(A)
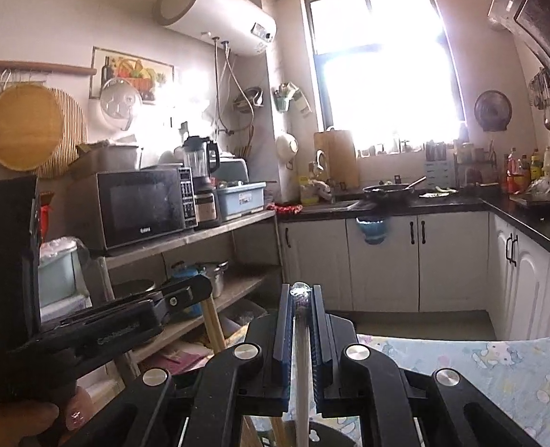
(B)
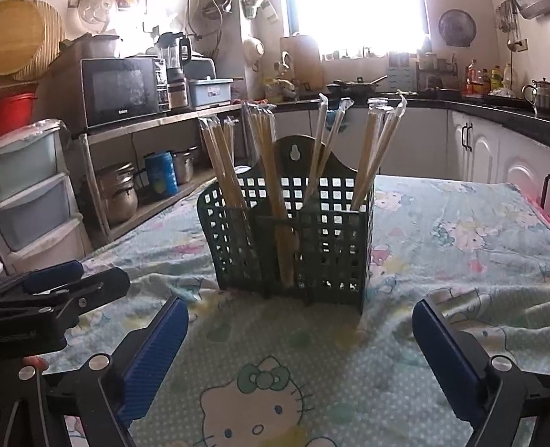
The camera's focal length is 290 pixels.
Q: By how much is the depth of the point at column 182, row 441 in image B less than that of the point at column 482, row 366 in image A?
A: 0.23 meters
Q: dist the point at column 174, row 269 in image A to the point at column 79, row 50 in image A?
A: 1.24 meters
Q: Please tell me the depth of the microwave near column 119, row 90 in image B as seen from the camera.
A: 0.94 meters
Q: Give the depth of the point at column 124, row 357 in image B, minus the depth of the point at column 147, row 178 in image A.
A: -0.96 meters
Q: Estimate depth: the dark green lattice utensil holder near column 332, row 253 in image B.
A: 0.27 meters
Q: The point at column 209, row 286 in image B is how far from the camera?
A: 0.35 meters
